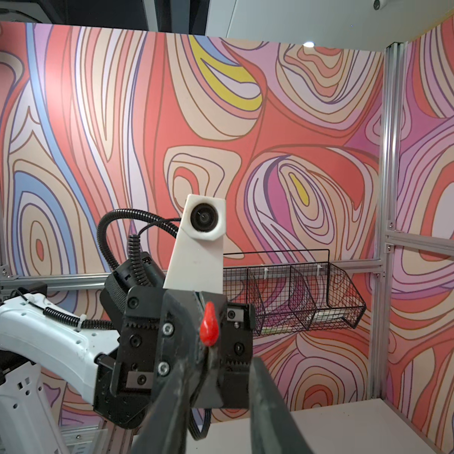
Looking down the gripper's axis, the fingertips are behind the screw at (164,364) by 1.7 in.
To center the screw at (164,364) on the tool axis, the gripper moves 1.5 in to the left and 2.2 in down.
